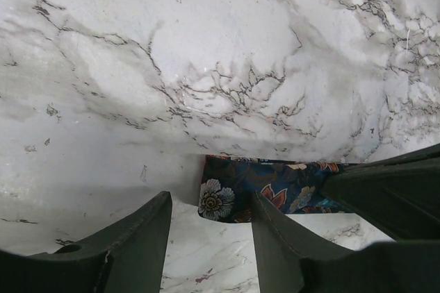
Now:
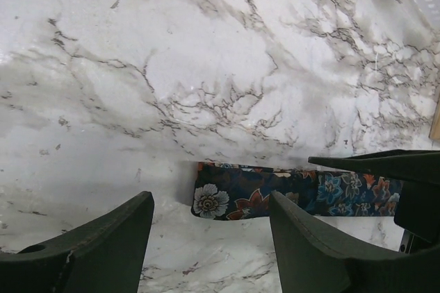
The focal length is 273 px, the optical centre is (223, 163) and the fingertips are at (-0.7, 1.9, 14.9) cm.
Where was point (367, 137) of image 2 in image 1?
[394, 125]
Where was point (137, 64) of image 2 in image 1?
[140, 40]
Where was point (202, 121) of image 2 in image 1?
[217, 108]
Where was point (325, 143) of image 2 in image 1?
[351, 132]
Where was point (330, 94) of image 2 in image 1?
[357, 76]
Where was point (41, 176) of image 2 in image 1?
[28, 178]
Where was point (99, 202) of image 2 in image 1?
[99, 206]
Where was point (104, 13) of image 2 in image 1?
out of view
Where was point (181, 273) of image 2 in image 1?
[193, 281]
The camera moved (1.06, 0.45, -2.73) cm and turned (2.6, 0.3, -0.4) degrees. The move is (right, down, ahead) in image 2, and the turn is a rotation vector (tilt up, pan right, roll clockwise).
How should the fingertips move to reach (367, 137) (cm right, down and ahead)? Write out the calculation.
Match in image 1: (394, 125)
Lens distortion: small
With the camera's turn undone = (394, 125) rotated by (-2.6, -0.3, 0.4) degrees = (391, 139)
Shift in x = 391 - 367 = 24 px
Pixels from centre = 391 - 223 = 168 px
Depth = (focal length · move right - pixels from centre · move ahead) / shift = (273 · 1.06 - 168 · (-2.73)) / 24 = (289.38 - (-458.64)) / 24 = 748.02 / 24 = 31.2 cm
Right of the camera ≈ 16.6 cm
Down from the camera ≈ -2.9 cm
From the fingertips = (right, down, depth) - fingertips = (16.6, -2.9, 31.2) - (-0.7, 1.9, 14.9) = (17.3, -4.8, 16.3) cm
Between the fingers? no
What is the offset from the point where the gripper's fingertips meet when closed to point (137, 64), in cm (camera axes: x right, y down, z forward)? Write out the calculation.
Match in image 1: (140, 40)
Lens distortion: small
With the camera's turn undone = (140, 40) rotated by (-2.6, -0.3, 0.4) degrees = (141, 54)
Shift in y = 54 - 64 = -10 px
Pixels from centre = 54 - 163 = -109 px
Depth = (focal length · move down - pixels from centre · move ahead) / shift = (273 · 0.45 - (-109) · (-2.73)) / (-10) = (122.85 - 297.57) / (-10) = -174.72 / (-10) = 17.5 cm
Right of the camera = (x - centre x) · depth / focal length = (137 - 223) · 17.5 / 273 = -5.5 cm
Down from the camera = (y - centre y) · depth / focal length = (64 - 163) · 17.5 / 273 = -6.3 cm
From the fingertips = (right, down, depth) - fingertips = (-5.5, -6.3, 17.5) - (-0.7, 1.9, 14.9) = (-4.8, -8.2, 2.6) cm
Between the fingers? no
